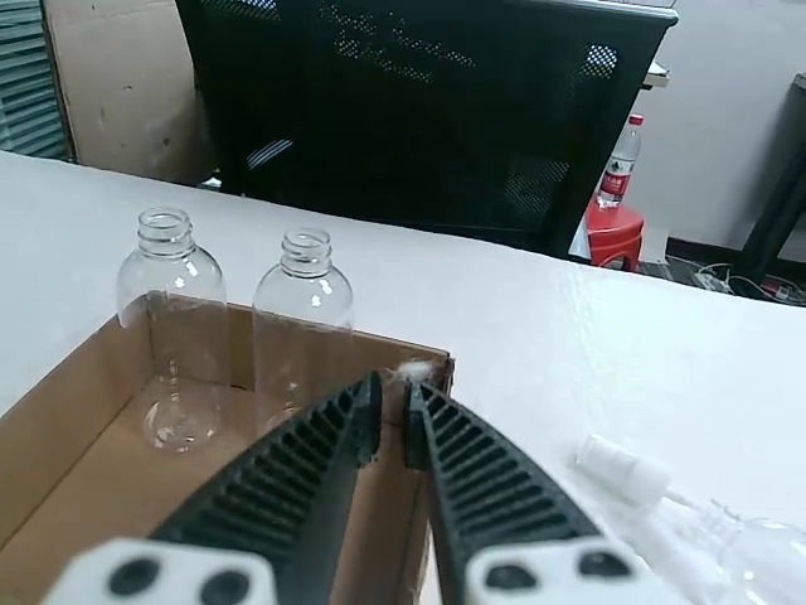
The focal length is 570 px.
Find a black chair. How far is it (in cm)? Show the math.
Pixel: (414, 114)
Opposite edges: (209, 128), (621, 128)
Size in the image = 621 − 209 = 412 px
Real size ≈ 48.5 cm
Distance from the camera = focal length × real size ÷ size in the image = 570 × 48.5 ÷ 412 = 67.1 cm
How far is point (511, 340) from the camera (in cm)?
38.5
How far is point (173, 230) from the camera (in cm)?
22.3
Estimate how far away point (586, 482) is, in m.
0.292
